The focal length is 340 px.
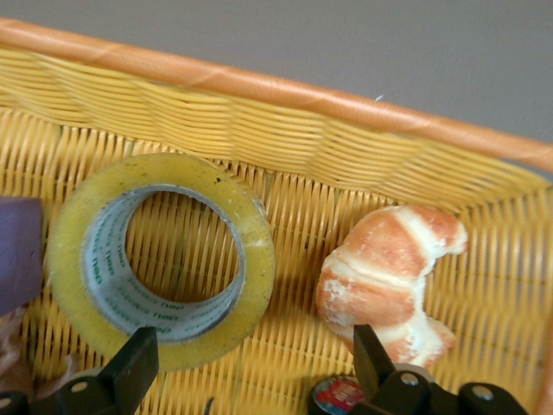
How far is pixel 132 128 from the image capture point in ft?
0.61

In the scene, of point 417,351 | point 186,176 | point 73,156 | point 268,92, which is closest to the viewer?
point 268,92

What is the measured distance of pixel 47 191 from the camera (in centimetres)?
20.4

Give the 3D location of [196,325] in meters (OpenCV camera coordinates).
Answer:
(-0.044, 0.063, 0.180)

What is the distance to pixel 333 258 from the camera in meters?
0.19

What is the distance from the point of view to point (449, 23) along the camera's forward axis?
0.21 metres

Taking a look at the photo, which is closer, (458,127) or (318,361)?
(458,127)

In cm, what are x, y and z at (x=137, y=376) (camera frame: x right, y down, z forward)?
(-5.4, 6.5, 12.8)

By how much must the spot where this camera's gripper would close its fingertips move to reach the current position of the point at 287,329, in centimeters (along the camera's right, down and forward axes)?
(1.7, 2.0, 5.5)

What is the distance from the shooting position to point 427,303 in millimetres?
211

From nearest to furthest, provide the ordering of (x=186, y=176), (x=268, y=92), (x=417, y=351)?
(x=268, y=92)
(x=186, y=176)
(x=417, y=351)

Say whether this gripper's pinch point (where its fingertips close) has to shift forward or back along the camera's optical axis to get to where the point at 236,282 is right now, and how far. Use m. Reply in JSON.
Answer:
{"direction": "forward", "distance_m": 0.027}

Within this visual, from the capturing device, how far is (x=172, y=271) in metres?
0.22

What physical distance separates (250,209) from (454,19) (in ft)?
0.60

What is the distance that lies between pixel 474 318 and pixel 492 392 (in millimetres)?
115

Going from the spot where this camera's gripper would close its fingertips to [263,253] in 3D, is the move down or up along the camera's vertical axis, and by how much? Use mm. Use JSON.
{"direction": "up", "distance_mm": 38}

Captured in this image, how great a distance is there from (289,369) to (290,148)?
14.5cm

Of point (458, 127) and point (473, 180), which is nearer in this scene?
point (458, 127)

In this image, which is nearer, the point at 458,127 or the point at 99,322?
the point at 458,127

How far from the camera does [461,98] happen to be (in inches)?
8.40

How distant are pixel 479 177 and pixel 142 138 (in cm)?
18.7

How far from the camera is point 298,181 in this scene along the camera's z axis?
0.21 metres

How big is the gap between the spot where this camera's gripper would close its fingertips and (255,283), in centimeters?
2.3

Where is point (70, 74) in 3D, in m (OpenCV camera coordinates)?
(-0.092, -0.059, 0.146)

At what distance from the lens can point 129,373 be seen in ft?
0.40

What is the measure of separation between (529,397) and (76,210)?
0.25 metres

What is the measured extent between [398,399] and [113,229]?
16.3 centimetres
